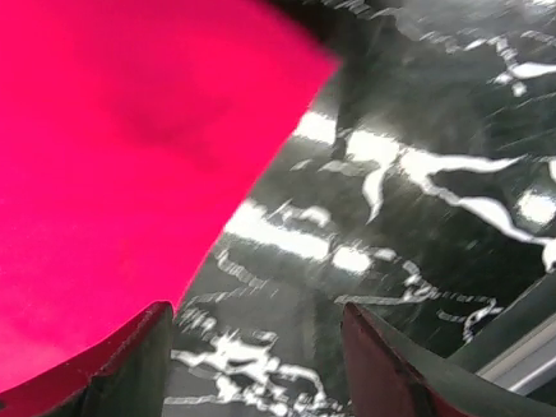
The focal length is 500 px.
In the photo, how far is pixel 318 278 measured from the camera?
203 millimetres

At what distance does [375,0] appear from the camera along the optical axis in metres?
0.13

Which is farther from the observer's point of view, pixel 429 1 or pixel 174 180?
pixel 174 180

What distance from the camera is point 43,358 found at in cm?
25.3

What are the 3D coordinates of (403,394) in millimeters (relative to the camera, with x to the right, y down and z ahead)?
(23, 33, 88)

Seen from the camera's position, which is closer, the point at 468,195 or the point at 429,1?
the point at 429,1

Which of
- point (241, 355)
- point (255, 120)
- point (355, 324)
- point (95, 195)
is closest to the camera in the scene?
point (355, 324)

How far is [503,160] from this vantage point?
0.16m

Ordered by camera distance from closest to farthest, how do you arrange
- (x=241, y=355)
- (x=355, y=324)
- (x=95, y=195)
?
(x=355, y=324) → (x=95, y=195) → (x=241, y=355)

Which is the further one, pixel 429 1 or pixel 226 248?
pixel 226 248

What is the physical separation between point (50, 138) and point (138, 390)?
0.10m

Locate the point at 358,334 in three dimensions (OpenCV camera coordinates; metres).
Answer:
(0.021, 0.032, 0.127)

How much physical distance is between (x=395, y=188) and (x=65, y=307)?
157 mm

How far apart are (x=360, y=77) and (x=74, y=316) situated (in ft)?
0.56

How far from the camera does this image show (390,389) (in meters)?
0.10

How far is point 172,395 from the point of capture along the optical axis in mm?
271

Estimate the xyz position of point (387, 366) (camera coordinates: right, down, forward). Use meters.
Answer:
(0.022, 0.032, 0.099)

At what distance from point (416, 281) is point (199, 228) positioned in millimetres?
89

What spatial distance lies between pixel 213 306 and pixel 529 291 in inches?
5.20

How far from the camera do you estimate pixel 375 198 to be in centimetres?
17.6

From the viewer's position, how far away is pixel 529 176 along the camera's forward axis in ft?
0.55

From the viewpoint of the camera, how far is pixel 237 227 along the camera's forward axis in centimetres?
18.7

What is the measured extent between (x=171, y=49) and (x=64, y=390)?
0.323 ft
